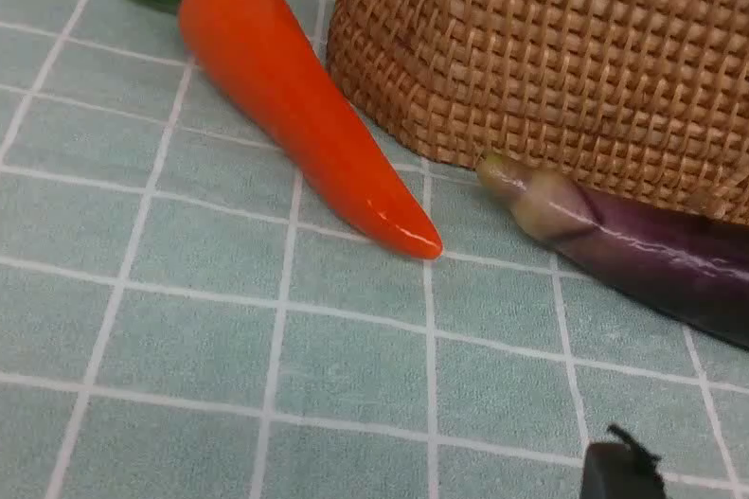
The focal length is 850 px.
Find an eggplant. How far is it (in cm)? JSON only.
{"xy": [722, 282], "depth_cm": 29.5}
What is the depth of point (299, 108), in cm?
32.0
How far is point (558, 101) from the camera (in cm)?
30.9
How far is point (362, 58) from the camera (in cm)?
34.2
